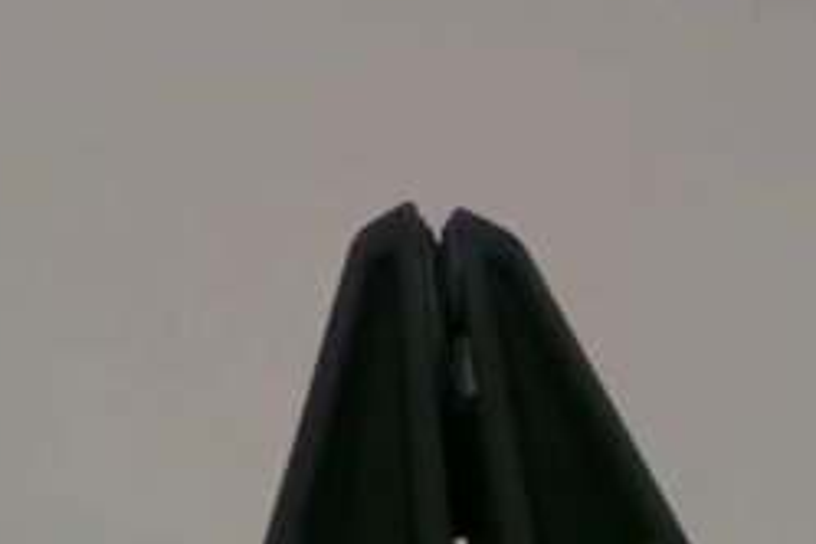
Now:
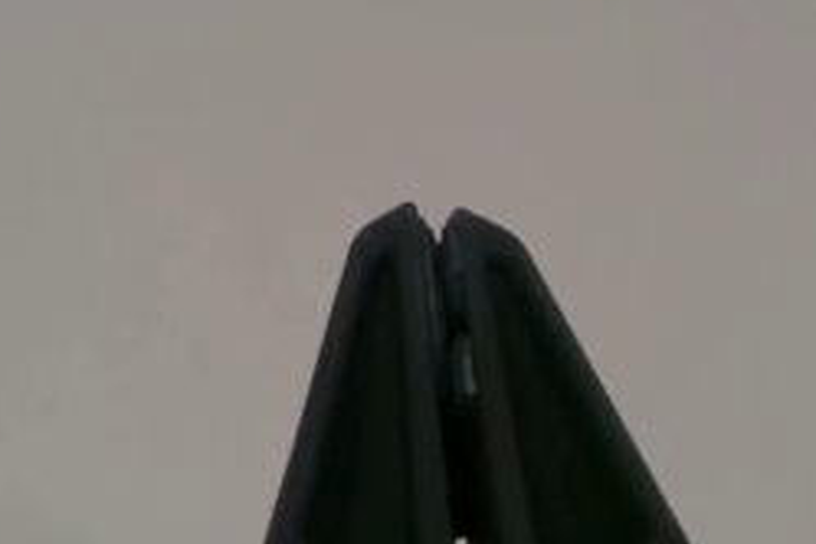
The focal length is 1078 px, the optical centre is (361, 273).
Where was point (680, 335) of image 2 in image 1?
[682, 334]
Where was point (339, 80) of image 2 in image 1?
[341, 80]
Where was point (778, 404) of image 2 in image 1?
[781, 403]
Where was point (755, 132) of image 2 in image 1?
[759, 129]
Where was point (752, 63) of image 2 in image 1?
[756, 60]
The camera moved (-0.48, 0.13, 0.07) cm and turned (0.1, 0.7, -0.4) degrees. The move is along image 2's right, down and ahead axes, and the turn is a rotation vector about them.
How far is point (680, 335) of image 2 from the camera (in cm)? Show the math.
In image 1: (682, 334)
Lens distortion: small
Without the rotation = (682, 334) rotated by (-0.1, -0.7, 0.4) degrees = (667, 338)
Shift in x = 667 - 680 = -13 px
Pixels from centre = 667 - 361 = 306 px
Depth = (focal length * move right - pixels from centre * move ahead) / shift = (1078 * (-0.48) - 306 * 0.07) / (-13) = (-517.44 - 21.42) / (-13) = -538.86 / (-13) = 41.5 cm
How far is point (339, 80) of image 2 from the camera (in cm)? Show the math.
In image 1: (341, 80)
Lens distortion: small
Without the rotation = (341, 80) rotated by (-0.1, -0.7, 0.4) degrees = (329, 82)
Shift in x = 329 - 339 = -10 px
Pixels from centre = 329 - 361 = -32 px
Depth = (focal length * move right - pixels from centre * move ahead) / shift = (1078 * (-0.48) - (-32) * 0.07) / (-10) = (-517.44 - (-2.24)) / (-10) = -515.2 / (-10) = 51.5 cm
